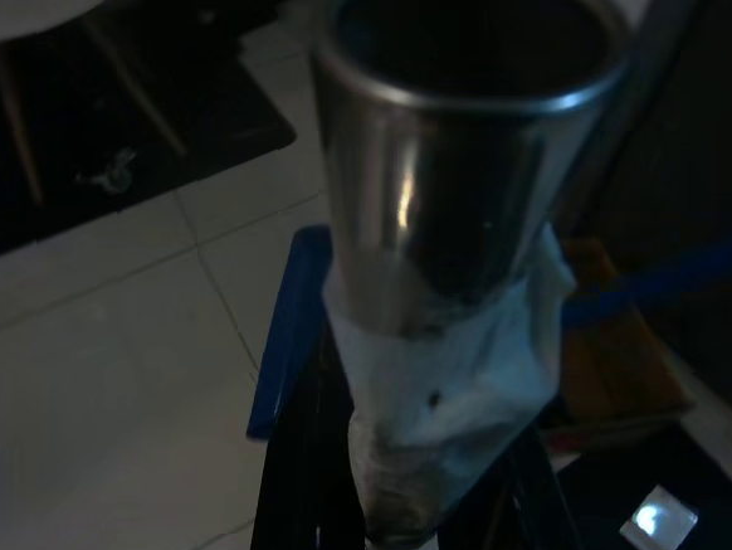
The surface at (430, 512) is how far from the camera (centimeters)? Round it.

7 cm

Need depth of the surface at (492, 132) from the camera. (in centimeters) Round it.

5 cm

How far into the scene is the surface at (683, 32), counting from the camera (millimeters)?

831 mm

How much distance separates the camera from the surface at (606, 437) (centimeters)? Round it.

92 cm

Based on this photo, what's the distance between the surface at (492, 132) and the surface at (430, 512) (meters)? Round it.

0.05 m

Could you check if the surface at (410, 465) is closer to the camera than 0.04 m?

No

